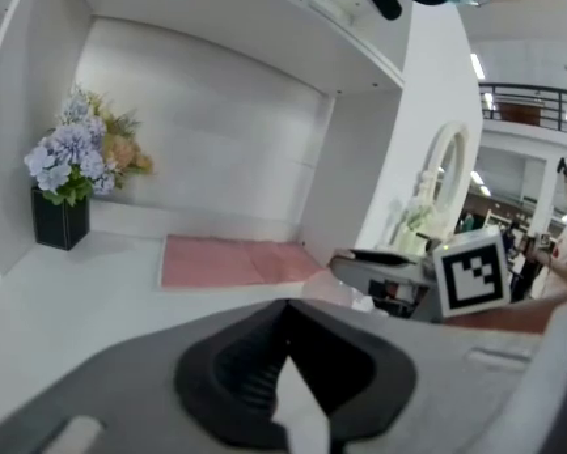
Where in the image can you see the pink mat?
(235, 259)

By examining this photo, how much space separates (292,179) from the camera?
759mm

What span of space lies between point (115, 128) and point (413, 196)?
5.392 feet

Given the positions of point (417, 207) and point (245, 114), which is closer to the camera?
point (245, 114)

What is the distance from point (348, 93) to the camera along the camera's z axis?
63.2 cm

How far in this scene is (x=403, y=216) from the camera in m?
1.248

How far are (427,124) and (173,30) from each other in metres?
1.476

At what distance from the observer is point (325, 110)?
0.698m

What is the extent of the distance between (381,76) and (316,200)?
511 millimetres

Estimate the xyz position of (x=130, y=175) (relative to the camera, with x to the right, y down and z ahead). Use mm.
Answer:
(-446, -139, 471)

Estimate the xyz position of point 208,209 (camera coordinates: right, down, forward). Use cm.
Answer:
(-25.3, -5.5, 64.1)

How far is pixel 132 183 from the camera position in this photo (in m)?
0.486

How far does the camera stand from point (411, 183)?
1.190 meters

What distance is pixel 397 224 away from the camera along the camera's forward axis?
1.286 meters

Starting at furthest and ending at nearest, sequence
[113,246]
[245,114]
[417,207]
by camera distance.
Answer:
1. [417,207]
2. [245,114]
3. [113,246]

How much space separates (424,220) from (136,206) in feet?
5.227

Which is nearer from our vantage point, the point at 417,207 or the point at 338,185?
the point at 338,185

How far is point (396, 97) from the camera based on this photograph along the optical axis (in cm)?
52.0
